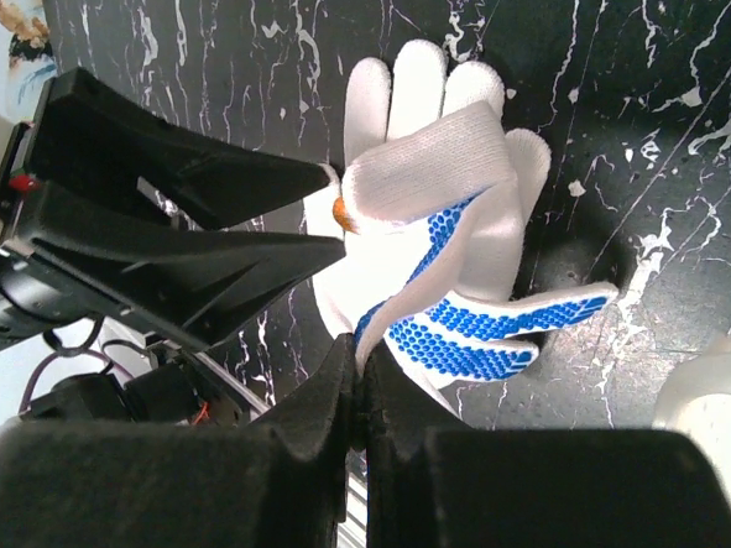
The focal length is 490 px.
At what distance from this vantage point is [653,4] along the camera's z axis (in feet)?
0.530

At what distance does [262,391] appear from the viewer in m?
0.439

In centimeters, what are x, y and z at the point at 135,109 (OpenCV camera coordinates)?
(-10.3, -7.3, 21.7)

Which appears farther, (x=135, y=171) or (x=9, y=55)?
(x=9, y=55)

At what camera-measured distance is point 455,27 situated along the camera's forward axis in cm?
21.2

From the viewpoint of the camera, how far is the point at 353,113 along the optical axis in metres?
0.260

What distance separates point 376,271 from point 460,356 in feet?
0.292

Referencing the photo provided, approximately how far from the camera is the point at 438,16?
0.709 feet

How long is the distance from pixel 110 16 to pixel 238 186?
304 mm

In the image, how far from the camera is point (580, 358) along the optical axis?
21.6 centimetres

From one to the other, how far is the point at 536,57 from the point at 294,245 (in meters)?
0.124

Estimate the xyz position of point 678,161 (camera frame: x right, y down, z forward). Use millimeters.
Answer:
(111, -40, 169)

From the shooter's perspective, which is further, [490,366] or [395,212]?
[490,366]

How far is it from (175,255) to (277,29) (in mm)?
174

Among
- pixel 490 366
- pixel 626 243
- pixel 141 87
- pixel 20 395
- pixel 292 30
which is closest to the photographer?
pixel 626 243

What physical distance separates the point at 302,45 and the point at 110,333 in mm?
508

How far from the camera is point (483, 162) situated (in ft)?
0.571

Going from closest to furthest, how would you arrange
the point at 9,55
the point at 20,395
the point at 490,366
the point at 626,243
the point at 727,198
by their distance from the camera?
1. the point at 727,198
2. the point at 626,243
3. the point at 490,366
4. the point at 9,55
5. the point at 20,395

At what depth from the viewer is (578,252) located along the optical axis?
0.668 feet

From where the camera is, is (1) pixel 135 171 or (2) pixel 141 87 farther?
(2) pixel 141 87

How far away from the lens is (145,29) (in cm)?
39.3

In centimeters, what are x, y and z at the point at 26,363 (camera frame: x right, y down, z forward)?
(-49.1, 12.9, 69.8)

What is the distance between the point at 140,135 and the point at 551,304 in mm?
187
